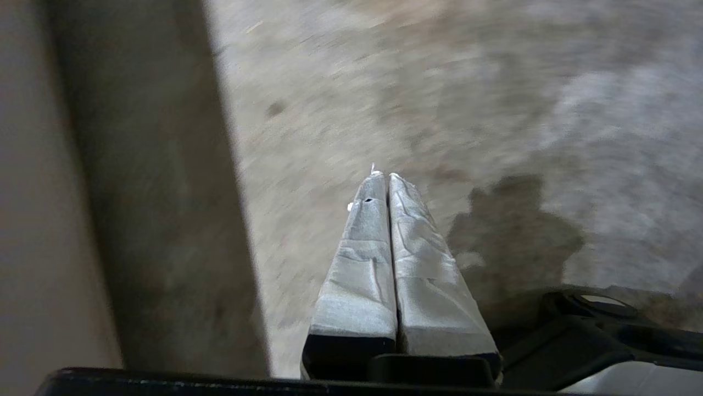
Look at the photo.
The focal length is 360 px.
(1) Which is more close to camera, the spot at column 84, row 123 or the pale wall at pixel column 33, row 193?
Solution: The pale wall at pixel column 33, row 193
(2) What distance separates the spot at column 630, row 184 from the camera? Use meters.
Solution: 0.509 m
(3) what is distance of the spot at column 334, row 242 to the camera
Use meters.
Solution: 0.533 m
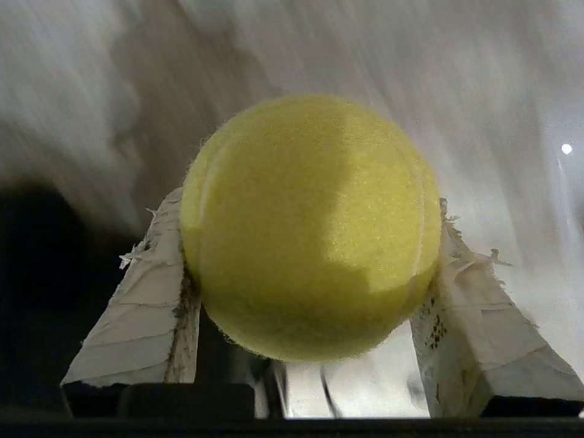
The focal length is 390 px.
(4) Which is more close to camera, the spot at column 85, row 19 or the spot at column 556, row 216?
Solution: The spot at column 85, row 19
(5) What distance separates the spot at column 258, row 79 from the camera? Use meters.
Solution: 0.316 m
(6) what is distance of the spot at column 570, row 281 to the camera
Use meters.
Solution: 0.490 m
